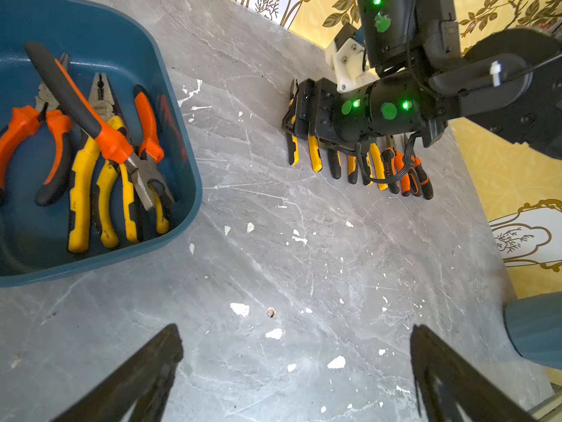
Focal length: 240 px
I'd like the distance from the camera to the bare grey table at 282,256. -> about 307 millimetres
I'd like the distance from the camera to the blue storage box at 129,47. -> about 271 millimetres
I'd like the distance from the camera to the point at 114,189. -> about 247 millimetres
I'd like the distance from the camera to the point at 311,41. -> about 553 millimetres
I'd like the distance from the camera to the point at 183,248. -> about 261 millimetres
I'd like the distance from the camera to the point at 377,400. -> about 293 millimetres
